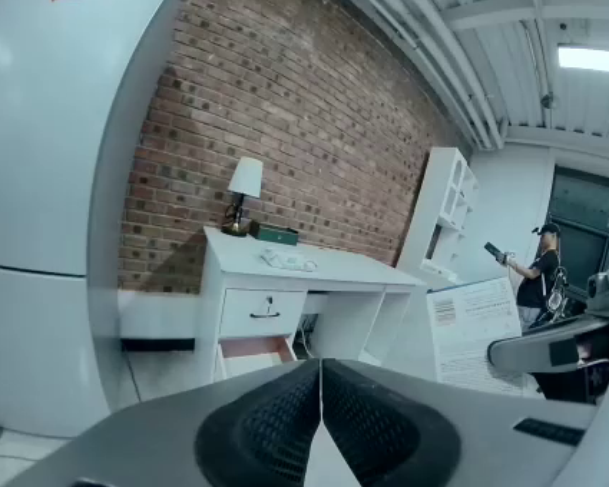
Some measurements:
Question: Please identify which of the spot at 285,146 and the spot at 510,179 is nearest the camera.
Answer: the spot at 285,146

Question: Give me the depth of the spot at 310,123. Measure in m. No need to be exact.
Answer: approx. 1.3 meters

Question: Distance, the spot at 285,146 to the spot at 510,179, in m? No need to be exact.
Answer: approx. 3.4 meters

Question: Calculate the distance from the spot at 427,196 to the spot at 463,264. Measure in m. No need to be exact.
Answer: approx. 1.5 meters

